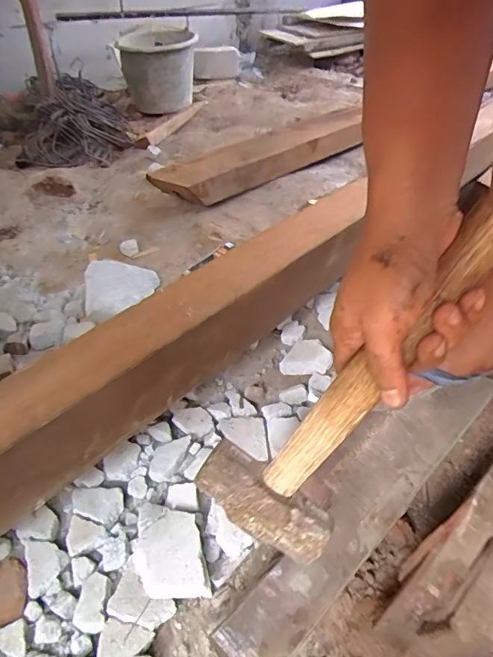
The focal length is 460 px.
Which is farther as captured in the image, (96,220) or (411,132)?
(96,220)

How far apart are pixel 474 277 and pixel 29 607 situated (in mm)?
488

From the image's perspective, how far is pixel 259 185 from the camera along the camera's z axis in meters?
1.090

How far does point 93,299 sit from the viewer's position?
749mm

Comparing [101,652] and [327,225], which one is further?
[327,225]

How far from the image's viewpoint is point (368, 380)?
0.967ft

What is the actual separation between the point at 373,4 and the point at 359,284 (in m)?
0.163

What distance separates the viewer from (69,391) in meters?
0.389

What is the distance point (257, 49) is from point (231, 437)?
2.284 m

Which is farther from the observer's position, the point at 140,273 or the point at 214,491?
the point at 140,273

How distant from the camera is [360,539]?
44.6 cm

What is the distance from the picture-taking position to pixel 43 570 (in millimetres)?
459

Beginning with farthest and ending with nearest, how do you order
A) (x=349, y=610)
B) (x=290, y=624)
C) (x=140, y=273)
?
(x=140, y=273)
(x=349, y=610)
(x=290, y=624)

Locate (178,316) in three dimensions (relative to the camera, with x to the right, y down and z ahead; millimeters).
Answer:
(-69, -13, 463)

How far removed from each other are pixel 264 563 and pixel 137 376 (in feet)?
0.803

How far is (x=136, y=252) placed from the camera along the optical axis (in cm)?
90.7

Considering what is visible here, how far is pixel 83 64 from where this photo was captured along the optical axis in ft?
5.764

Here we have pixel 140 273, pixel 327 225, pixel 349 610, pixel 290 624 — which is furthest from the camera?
pixel 140 273

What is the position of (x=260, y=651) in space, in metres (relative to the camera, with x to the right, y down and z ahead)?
(0.012, 0.270, 0.381)

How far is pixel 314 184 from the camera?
1.124 metres

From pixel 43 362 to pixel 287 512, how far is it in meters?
0.247

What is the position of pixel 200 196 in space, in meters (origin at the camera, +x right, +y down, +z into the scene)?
(-0.100, -0.288, 0.996)

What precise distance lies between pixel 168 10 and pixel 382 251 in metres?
2.052
